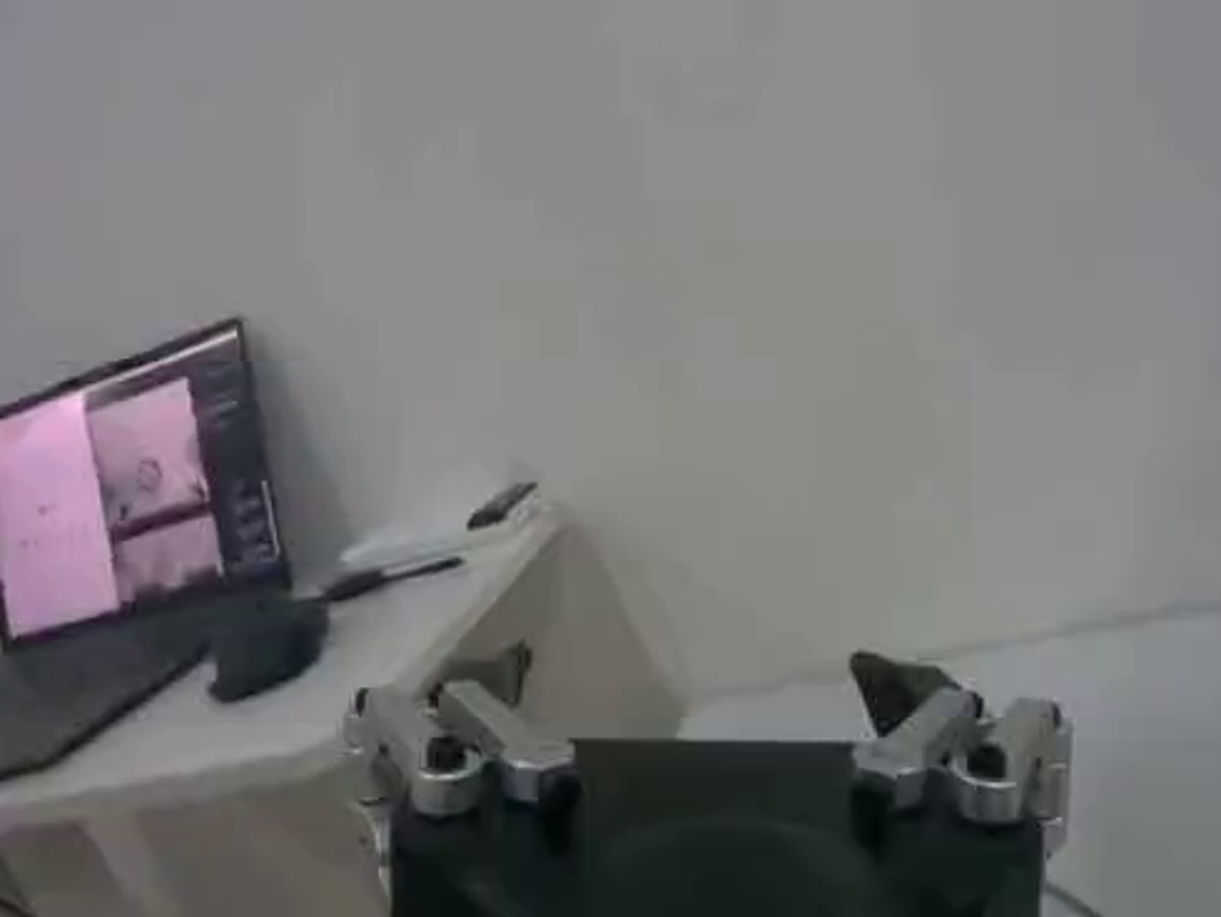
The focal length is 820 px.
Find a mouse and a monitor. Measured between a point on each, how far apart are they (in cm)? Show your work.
Mouse: pixel (267, 644), depth ≈ 52.3 cm
Monitor: pixel (118, 462), depth ≈ 79.2 cm
Offset across the image ≈ 29.6 cm
Depth offset = 79.2 − 52.3 = 26.9 cm
Straight-line distance = √(offset across the image² + depth offset²) = √(29.6² + 26.9²) = 40.0 cm
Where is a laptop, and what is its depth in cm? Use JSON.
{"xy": [135, 551], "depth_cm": 78.1}
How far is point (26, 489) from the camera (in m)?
0.830
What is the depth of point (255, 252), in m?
0.746
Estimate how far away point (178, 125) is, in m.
0.735
